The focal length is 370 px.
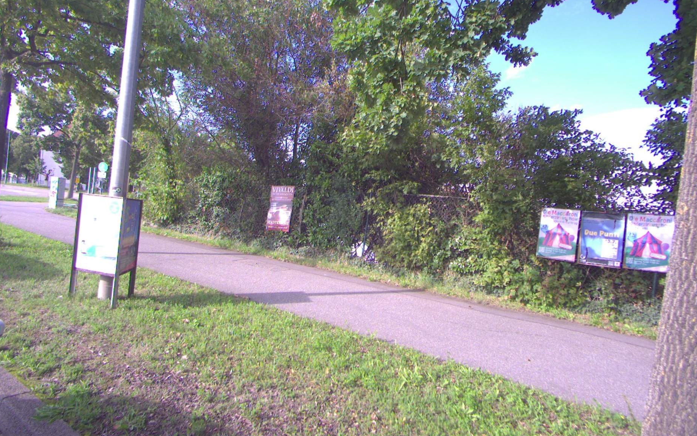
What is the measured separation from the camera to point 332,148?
9.41 metres

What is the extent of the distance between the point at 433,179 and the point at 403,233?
198 centimetres

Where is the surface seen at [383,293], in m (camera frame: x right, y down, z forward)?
(0.63, 1.30, 6.65)

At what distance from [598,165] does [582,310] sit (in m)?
2.42

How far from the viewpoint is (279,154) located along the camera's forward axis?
12.7m

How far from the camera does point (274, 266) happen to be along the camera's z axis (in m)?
8.34

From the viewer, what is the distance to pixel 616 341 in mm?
5000

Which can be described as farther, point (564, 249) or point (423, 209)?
point (423, 209)

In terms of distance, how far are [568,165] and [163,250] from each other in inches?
349

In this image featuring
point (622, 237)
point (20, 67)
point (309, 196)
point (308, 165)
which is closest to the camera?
point (622, 237)

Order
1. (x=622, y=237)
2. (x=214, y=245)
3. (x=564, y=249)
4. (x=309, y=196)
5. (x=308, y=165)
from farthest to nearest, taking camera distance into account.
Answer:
(x=308, y=165)
(x=214, y=245)
(x=309, y=196)
(x=564, y=249)
(x=622, y=237)

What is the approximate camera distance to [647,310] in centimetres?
572

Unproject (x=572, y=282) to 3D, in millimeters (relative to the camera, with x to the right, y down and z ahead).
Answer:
(3809, 1063, 6261)

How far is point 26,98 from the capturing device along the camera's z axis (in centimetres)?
2589

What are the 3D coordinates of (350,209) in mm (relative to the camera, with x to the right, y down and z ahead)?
(37, -189, 8831)

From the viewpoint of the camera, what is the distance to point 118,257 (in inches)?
168

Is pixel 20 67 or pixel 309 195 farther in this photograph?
pixel 309 195

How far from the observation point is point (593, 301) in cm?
611

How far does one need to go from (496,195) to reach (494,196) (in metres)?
0.05

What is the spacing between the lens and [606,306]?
5.94 meters

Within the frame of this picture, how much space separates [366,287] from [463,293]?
183 cm

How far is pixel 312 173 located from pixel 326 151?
0.69 metres

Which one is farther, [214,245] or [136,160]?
[136,160]
